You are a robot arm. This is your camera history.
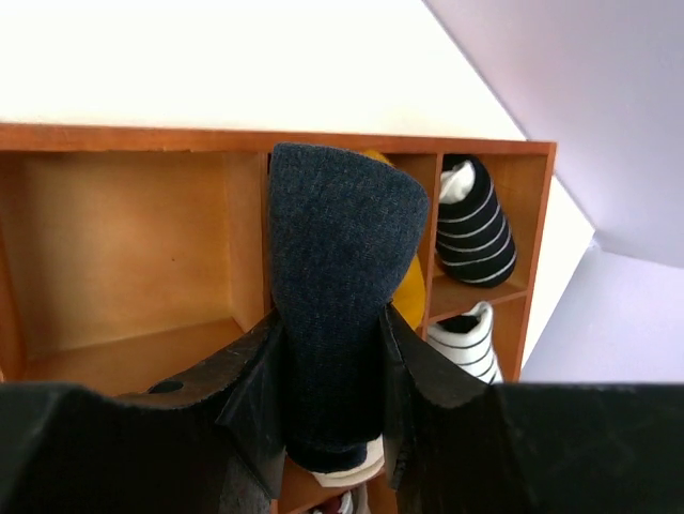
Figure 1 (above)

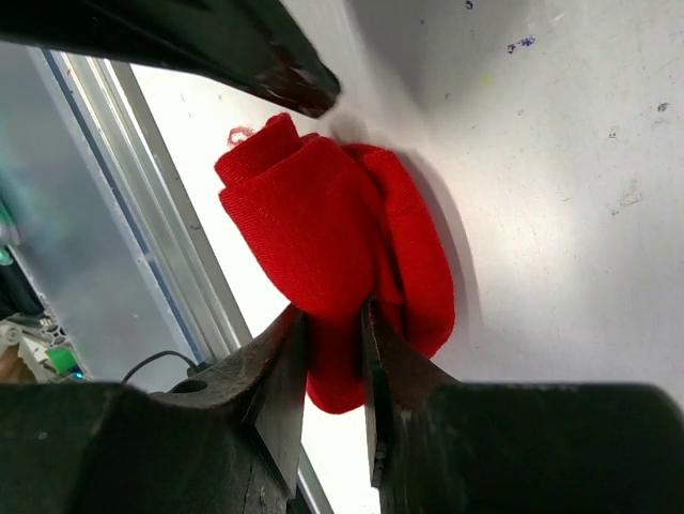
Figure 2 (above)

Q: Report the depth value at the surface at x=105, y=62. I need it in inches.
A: Approx. 8.5 inches
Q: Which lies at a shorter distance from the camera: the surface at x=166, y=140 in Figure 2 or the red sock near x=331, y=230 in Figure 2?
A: The red sock near x=331, y=230 in Figure 2
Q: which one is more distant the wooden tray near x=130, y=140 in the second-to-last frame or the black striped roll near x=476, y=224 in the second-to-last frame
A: The black striped roll
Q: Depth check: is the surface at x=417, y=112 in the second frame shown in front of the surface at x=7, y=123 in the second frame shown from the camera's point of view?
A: Yes
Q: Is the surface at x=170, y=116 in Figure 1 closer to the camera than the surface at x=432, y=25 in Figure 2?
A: No
